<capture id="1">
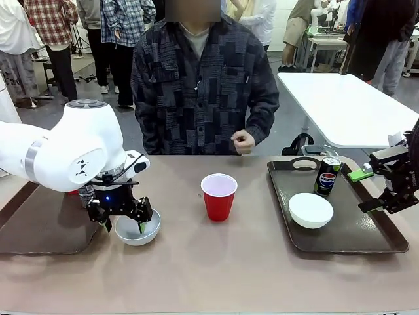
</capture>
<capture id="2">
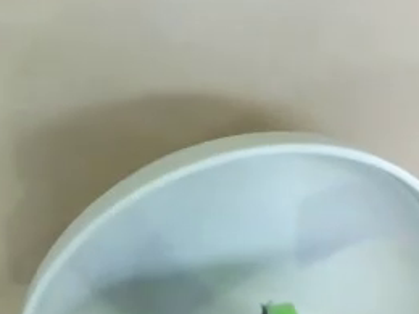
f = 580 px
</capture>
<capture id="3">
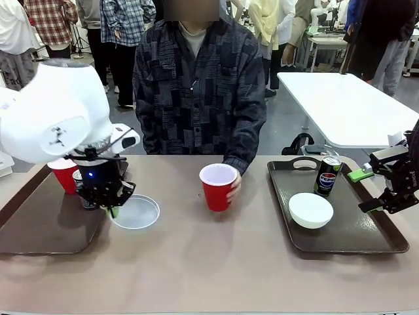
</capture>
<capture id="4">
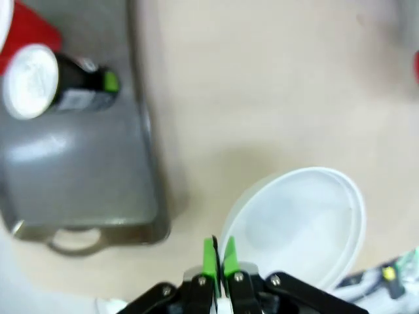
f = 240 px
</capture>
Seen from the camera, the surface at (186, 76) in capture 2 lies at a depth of fifteen centimetres.
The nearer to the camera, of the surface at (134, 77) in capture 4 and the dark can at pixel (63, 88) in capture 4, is the dark can at pixel (63, 88) in capture 4.
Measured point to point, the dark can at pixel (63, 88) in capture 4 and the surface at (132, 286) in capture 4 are twenty-eight centimetres apart.
